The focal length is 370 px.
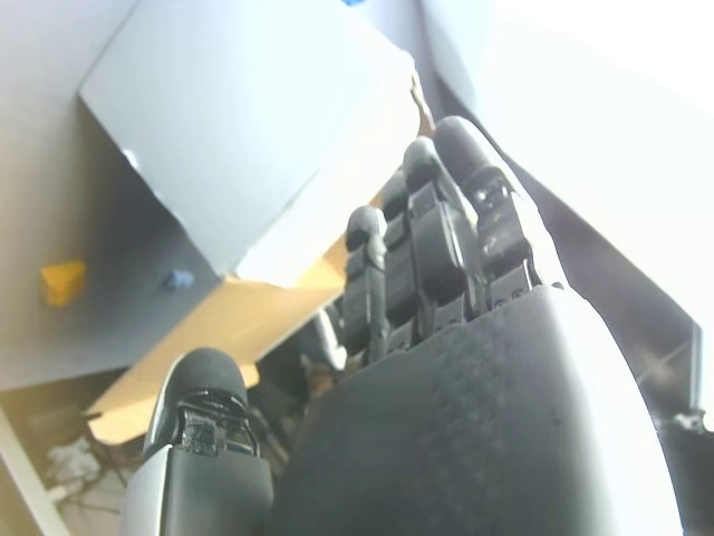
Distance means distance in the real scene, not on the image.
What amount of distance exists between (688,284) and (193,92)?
511 millimetres

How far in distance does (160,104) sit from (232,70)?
5.1 cm

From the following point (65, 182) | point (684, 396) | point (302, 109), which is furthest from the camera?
point (684, 396)

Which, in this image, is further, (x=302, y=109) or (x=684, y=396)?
(x=684, y=396)

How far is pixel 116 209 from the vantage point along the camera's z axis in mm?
319

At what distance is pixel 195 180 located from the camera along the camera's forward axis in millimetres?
198

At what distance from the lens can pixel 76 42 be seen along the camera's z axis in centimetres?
21.0

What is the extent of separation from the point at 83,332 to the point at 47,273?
12.5 centimetres

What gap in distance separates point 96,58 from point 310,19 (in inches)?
5.86

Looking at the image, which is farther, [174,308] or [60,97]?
[174,308]

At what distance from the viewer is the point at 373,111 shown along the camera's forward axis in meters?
0.170

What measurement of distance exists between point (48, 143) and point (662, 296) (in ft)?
2.052

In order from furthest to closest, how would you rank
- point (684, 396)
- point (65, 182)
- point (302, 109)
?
1. point (684, 396)
2. point (65, 182)
3. point (302, 109)

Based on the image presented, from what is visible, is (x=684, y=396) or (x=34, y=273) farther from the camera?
(x=684, y=396)

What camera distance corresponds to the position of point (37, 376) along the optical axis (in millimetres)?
410

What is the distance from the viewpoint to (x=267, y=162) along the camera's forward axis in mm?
186

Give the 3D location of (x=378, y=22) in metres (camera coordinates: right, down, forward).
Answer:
(-0.003, -0.259, 0.361)

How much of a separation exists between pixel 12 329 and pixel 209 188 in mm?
307

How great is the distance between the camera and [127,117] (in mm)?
215

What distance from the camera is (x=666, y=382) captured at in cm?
44.1

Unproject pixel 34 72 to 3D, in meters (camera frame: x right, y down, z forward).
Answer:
(-0.202, -0.124, 0.206)

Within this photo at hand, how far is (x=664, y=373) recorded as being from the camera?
1.466ft

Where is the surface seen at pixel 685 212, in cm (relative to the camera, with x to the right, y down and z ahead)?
(29.1, -7.0, 34.8)
